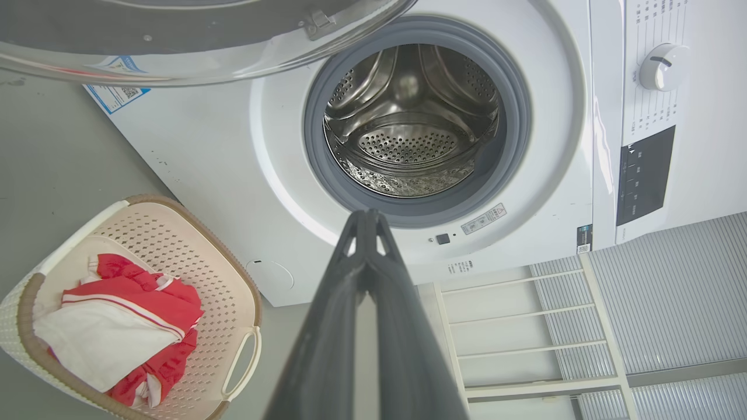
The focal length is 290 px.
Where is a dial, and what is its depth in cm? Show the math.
Location: (665, 67)
Edges: (661, 90), (668, 43)
Apparent size = sqrt((668 - 661)^2 + (90 - 43)^2) = 48 px
Actual size ≈ 5.6 cm
Distance from the camera = focal length * actual size / apparent size = 290 * 5.6 / 48 = 33.8 cm
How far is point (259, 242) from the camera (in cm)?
59.8
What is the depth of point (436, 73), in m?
0.729
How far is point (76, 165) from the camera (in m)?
0.438
